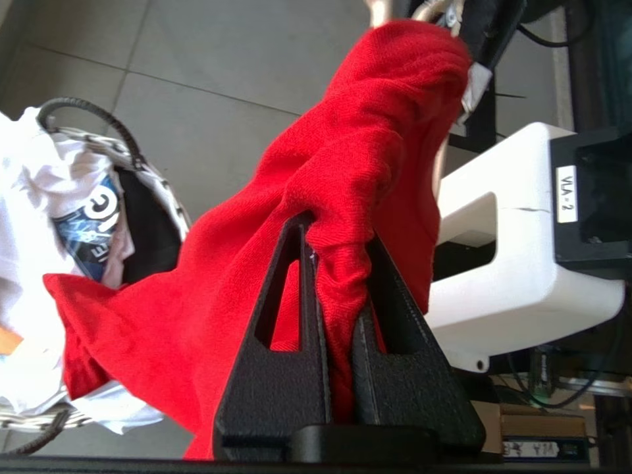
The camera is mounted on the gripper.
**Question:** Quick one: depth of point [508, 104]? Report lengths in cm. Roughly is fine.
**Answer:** ~131 cm

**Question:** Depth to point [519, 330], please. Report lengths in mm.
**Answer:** ~355 mm

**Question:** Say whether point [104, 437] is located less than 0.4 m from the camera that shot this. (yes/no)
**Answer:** no

